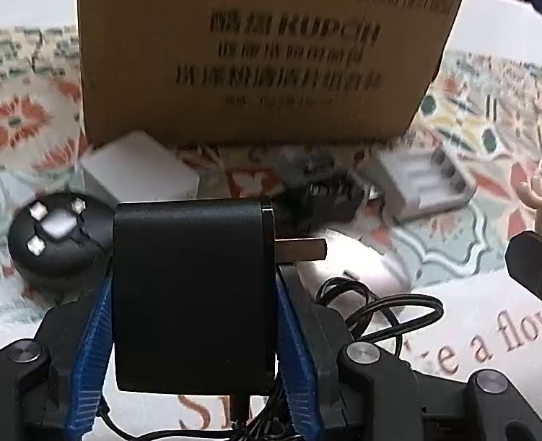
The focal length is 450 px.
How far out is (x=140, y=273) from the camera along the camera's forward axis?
0.107 meters

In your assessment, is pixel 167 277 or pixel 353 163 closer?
pixel 167 277

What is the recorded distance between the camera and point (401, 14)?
24.0cm

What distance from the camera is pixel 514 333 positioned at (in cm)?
23.9

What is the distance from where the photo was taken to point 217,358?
105mm

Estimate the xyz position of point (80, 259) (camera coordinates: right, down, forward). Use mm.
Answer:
(-84, 19, 185)

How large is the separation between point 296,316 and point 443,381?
0.116 feet

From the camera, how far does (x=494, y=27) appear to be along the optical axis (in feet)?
1.994

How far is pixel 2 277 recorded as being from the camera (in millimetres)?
191

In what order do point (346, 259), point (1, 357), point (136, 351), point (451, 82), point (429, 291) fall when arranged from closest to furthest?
1. point (1, 357)
2. point (136, 351)
3. point (346, 259)
4. point (429, 291)
5. point (451, 82)

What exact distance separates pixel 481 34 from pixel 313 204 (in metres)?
0.514

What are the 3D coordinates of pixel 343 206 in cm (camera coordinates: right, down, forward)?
(4.1, -0.7, 24.9)

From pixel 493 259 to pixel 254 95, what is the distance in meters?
0.193

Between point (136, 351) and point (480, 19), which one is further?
point (480, 19)

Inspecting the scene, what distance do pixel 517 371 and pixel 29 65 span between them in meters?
0.408

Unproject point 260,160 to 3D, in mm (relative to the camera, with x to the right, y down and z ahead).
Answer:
(-7, -38, 286)

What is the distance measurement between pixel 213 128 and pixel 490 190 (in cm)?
22.1

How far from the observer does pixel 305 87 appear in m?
0.266

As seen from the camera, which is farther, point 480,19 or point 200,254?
point 480,19

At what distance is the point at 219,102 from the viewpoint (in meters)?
0.257

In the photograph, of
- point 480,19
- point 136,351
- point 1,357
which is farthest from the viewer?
point 480,19

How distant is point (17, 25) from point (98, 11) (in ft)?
0.748

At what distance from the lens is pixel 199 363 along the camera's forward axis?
0.104 metres
